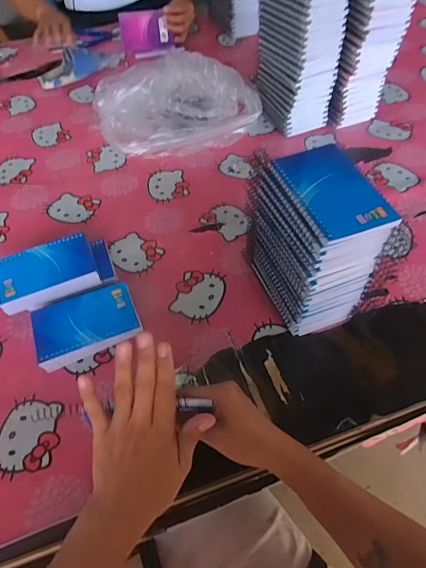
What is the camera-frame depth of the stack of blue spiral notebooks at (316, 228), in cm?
48.2
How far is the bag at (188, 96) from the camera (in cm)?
76.2
